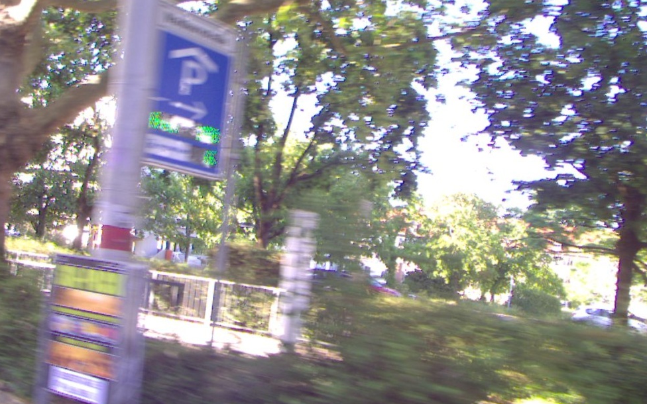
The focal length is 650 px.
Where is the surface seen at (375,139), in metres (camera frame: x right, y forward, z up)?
(0.83, 11.10, 0.97)

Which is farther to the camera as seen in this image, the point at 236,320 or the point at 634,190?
the point at 634,190

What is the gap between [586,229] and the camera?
24.3 m

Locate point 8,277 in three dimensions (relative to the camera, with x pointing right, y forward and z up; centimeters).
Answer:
(-345, 688, -78)

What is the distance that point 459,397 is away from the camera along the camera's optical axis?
3756mm

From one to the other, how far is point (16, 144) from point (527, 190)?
1104 cm

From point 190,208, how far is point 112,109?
46.8 metres

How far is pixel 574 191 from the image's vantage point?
14.7m

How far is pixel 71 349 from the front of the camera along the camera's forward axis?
405cm

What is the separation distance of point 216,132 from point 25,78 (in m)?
3.22

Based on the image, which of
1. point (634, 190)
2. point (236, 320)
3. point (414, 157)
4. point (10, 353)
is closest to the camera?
point (10, 353)

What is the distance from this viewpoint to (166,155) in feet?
21.4

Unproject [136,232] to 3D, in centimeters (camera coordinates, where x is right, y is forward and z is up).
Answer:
(-124, 428, -20)

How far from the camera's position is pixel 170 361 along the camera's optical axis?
5006mm

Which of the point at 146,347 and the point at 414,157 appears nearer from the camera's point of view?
the point at 146,347

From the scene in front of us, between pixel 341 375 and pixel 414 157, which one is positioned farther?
pixel 414 157

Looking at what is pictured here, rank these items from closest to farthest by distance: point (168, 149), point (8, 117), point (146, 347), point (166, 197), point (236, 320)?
point (146, 347) < point (168, 149) < point (8, 117) < point (236, 320) < point (166, 197)

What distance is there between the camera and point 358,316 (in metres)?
4.59

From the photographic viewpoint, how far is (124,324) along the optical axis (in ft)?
12.8

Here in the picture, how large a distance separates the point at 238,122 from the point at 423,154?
1353cm

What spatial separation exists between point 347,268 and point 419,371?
74cm

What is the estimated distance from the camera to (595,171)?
45.7 ft

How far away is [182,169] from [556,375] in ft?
13.7
